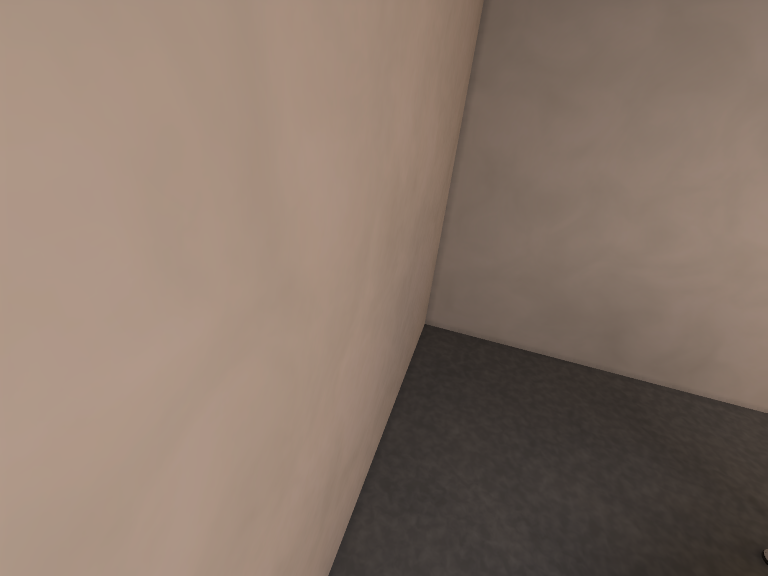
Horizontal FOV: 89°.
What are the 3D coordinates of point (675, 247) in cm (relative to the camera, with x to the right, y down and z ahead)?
(163.4, -22.7, 217.4)

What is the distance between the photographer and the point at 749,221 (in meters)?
2.008

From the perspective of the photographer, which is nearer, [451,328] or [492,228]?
[492,228]

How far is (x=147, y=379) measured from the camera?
0.361 m

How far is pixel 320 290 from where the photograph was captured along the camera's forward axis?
2.385 ft

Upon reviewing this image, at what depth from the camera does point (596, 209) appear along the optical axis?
7.221ft

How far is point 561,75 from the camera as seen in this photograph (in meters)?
1.946

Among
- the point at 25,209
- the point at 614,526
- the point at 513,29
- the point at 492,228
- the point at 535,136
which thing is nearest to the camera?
the point at 25,209

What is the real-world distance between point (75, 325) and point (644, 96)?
7.848 ft

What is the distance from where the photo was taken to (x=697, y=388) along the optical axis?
2548 millimetres

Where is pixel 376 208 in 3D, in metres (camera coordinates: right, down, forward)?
(-0.019, -0.196, 0.957)

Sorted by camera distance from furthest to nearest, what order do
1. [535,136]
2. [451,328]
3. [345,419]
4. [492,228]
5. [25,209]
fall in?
[451,328] > [492,228] > [535,136] > [345,419] > [25,209]

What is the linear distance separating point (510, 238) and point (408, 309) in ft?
3.088

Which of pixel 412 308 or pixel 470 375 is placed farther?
pixel 470 375

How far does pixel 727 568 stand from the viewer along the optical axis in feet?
5.516

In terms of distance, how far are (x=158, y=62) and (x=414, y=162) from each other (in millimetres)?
1021

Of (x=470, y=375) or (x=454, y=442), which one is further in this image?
(x=470, y=375)

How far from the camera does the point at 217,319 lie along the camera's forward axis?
44.2cm

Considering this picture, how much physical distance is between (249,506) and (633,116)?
2308mm

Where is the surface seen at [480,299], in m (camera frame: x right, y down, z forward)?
(0.675, 0.080, 2.713)

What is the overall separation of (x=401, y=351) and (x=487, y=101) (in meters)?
1.426

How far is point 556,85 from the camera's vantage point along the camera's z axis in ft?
6.471

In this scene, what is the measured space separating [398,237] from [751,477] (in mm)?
2387
